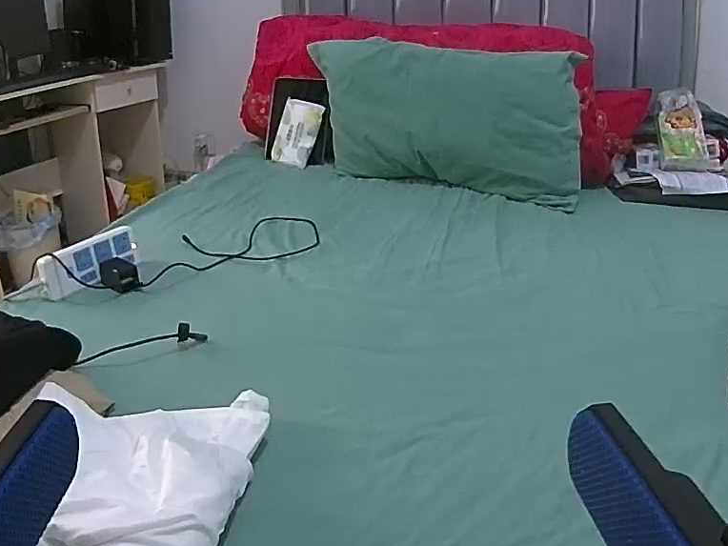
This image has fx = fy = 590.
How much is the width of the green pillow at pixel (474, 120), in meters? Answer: Something like 0.320 m.
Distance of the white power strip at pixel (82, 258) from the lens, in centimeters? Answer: Close to 91.3 cm.
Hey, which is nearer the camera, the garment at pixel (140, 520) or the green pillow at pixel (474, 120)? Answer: Looks like the garment.
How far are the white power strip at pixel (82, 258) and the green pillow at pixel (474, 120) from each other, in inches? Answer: Straight line: 34.9 in.
